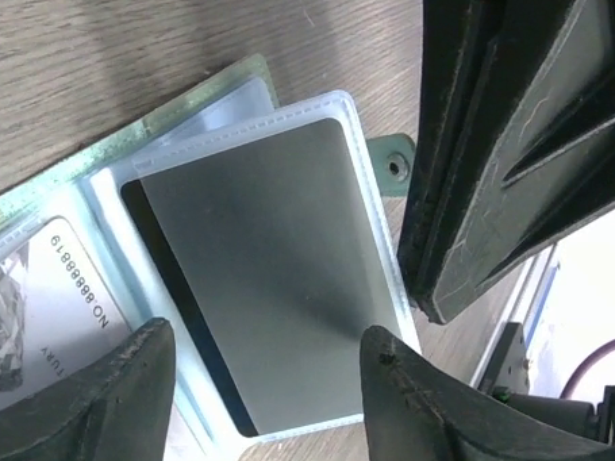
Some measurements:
depth to point (554, 145) (cm) = 14.2
proximity winner point (279, 371) vs point (395, 98) = point (279, 371)
camera-to-point (503, 211) distance (cm) = 14.2
depth of point (360, 256) (cm) = 14.4
